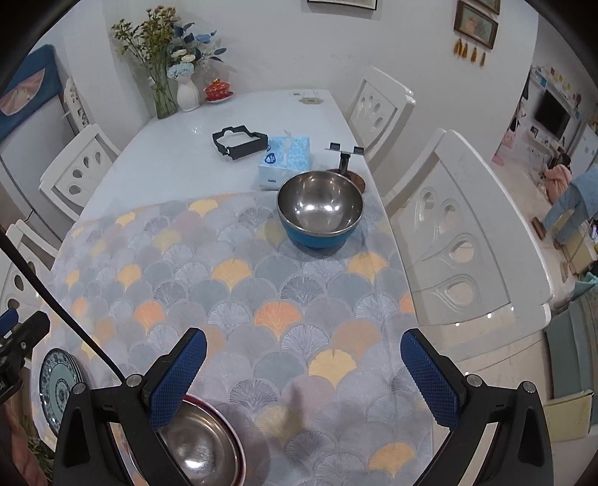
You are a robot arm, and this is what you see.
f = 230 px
What is the position of the tissue pack expressed in the camera frame? Axes: x right, y forward, z up. Answer in cm.
(-2.7, 37.6, 18.6)
